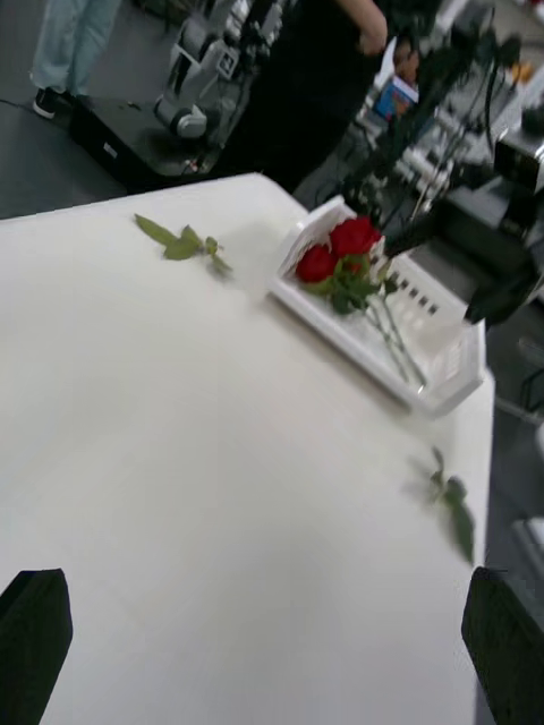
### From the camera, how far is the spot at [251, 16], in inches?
Around 73.2 inches.

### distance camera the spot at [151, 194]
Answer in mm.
Estimated at 735 millimeters.

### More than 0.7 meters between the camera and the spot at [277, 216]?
yes

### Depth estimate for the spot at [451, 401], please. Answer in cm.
Its depth is about 67.8 centimeters.

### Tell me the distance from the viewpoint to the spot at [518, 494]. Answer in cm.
The depth is 223.4 centimeters.

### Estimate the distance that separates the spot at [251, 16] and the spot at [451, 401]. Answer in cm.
Looks like 196.5 centimeters.

